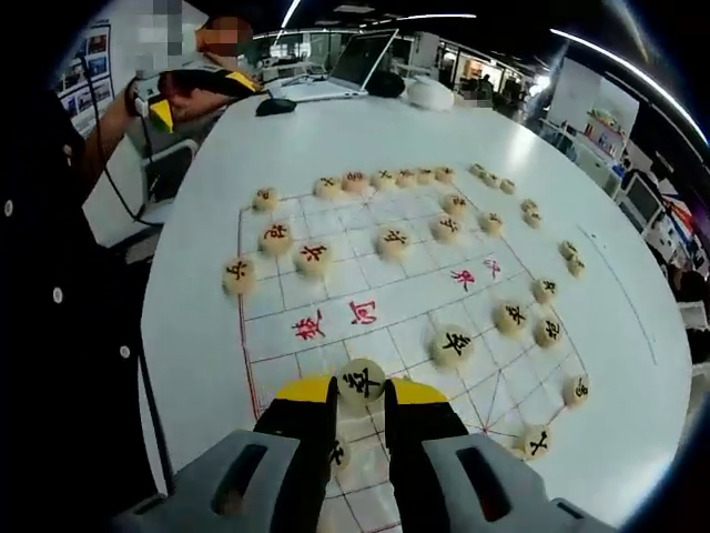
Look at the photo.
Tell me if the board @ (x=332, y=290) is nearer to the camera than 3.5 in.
No
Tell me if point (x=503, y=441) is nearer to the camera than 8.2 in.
Yes
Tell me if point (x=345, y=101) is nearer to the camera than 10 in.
No
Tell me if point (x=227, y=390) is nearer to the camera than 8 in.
Yes
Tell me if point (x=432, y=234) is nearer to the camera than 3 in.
No
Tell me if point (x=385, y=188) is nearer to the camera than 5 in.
No
